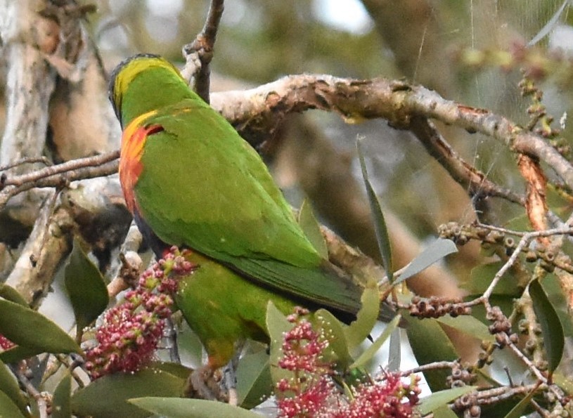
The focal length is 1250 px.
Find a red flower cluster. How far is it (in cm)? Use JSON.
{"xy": [138, 319], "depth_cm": 66.8}
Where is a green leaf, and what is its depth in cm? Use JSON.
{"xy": [376, 217], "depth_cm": 69.9}
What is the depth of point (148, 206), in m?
0.920
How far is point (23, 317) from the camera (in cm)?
64.8
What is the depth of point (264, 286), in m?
0.870
